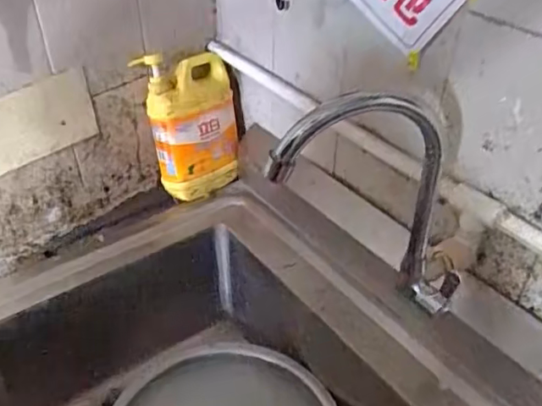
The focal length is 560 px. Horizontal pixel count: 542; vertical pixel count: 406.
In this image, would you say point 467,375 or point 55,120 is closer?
point 467,375

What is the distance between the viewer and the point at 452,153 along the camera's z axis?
0.635 metres

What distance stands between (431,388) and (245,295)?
1.097 feet

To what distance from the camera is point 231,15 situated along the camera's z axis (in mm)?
915

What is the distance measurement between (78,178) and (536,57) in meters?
0.682

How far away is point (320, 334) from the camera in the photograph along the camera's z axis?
2.844 ft

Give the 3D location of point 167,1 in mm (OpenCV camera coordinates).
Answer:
(-183, -355, 976)

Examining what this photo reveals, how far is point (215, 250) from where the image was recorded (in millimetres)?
908

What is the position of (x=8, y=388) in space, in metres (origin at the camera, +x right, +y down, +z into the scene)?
(-0.387, 0.275, 0.808)

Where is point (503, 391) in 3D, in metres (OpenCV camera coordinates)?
(0.257, 0.209, 0.634)

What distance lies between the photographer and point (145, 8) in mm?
995

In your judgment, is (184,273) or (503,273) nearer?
(503,273)

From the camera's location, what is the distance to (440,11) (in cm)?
55.8

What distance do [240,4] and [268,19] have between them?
0.057 metres

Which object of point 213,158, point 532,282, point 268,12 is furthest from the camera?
point 213,158

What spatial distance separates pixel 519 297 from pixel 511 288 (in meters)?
0.012

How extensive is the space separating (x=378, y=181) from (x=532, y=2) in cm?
31.7

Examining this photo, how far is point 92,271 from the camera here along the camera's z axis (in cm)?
85.9

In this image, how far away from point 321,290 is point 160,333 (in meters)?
0.299

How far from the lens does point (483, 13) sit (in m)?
0.527

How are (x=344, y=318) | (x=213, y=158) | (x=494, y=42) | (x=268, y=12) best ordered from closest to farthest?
1. (x=494, y=42)
2. (x=344, y=318)
3. (x=268, y=12)
4. (x=213, y=158)

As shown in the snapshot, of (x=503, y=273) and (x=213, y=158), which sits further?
(x=213, y=158)

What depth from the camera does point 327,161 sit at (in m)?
0.828
